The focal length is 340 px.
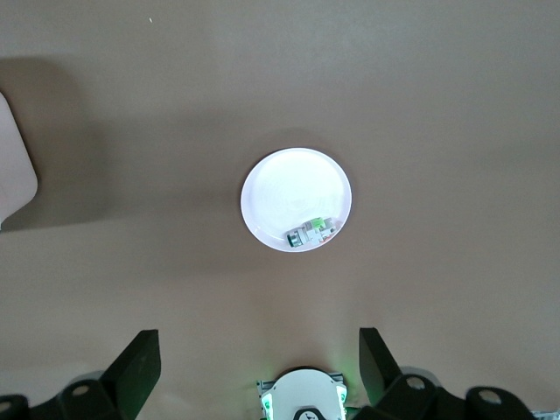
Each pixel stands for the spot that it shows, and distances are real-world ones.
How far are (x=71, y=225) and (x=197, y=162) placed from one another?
24.6 cm

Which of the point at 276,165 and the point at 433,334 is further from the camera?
the point at 433,334

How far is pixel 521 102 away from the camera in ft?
1.762

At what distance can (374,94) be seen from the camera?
0.520 metres

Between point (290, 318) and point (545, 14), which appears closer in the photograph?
point (545, 14)

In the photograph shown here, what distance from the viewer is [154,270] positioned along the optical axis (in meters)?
0.613

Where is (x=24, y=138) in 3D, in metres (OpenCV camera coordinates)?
(-0.393, -0.111, 0.514)

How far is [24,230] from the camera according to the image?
0.570m

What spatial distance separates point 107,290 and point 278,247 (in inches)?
12.97

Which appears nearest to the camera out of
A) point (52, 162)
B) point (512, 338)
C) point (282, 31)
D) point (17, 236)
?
point (282, 31)

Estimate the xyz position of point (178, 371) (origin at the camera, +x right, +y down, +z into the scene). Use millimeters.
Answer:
(-218, 337, 708)

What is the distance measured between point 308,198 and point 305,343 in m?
0.321

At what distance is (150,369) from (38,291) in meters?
0.623

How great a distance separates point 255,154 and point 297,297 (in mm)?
291

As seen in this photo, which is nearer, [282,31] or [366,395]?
[282,31]

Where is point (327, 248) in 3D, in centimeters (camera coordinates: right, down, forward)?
(8.3, 6.7, 61.8)

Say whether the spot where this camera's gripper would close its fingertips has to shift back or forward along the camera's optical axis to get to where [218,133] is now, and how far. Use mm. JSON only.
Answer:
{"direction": "forward", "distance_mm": 365}

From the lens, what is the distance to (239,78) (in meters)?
0.500

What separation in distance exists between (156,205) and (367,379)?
0.502 metres

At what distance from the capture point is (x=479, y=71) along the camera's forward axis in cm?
51.6

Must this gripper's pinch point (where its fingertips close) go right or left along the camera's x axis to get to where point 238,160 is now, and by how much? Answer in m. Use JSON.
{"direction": "left", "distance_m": 0.059}

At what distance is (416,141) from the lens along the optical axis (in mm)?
552

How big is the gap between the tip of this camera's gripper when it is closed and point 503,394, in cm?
10.1

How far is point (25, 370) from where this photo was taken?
26.89 inches

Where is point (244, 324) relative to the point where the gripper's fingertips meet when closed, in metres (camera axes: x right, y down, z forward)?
(-0.063, 0.164, 0.508)

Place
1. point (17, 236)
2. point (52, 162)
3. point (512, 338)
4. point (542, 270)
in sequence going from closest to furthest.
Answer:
point (52, 162)
point (17, 236)
point (542, 270)
point (512, 338)

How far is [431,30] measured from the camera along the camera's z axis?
490mm
